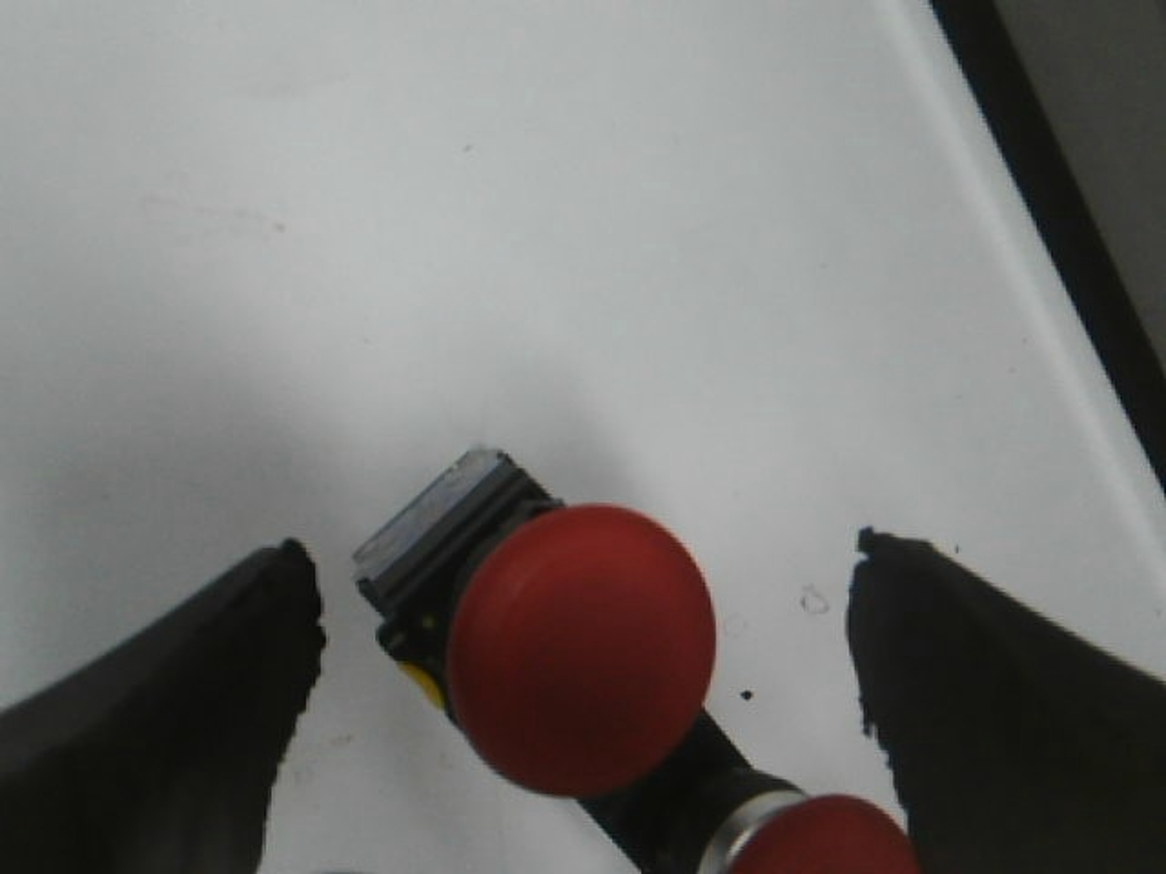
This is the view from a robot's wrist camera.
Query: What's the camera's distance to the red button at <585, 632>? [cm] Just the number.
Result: 12.0
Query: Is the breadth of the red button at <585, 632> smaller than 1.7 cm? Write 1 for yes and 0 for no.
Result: 0
